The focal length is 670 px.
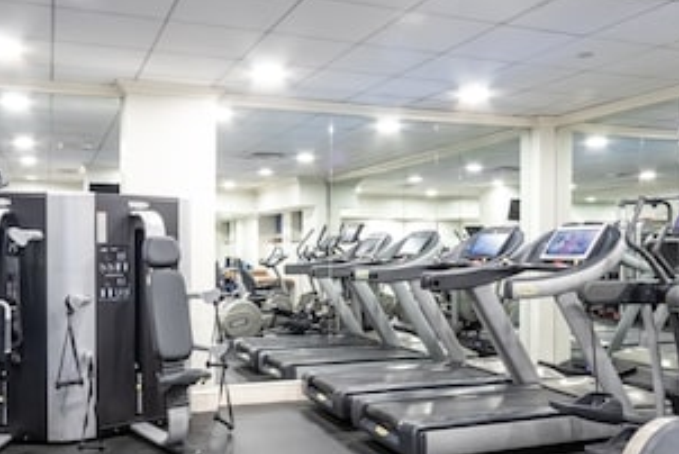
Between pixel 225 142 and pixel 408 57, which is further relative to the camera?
pixel 225 142

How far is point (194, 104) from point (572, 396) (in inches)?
161

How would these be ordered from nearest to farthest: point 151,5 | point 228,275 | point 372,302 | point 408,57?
point 151,5 < point 408,57 < point 372,302 < point 228,275

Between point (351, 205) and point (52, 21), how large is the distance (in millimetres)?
6176

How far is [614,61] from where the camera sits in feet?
18.7

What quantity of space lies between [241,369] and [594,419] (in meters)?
4.38

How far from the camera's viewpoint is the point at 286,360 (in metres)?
6.70

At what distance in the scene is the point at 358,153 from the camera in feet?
30.3

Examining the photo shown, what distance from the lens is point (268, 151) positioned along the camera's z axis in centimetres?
902

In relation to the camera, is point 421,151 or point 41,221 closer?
point 41,221

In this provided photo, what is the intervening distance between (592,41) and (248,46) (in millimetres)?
2553

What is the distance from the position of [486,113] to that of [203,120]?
127 inches

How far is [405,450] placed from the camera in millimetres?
4187

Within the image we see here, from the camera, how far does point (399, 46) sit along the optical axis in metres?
5.15

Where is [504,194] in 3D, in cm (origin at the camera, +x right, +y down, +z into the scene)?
(228, -44, 959)

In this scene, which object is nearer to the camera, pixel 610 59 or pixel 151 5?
pixel 151 5

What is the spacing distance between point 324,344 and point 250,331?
121 centimetres

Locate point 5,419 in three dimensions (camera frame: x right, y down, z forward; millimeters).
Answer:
(-2413, 1384, 4610)

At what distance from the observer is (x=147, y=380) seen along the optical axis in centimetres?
499

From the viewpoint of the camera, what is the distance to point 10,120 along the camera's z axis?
702cm

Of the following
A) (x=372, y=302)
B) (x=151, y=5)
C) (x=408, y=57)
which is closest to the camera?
(x=151, y=5)

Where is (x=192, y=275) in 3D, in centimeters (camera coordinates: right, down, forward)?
(-136, 44, 600)

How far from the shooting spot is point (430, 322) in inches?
262
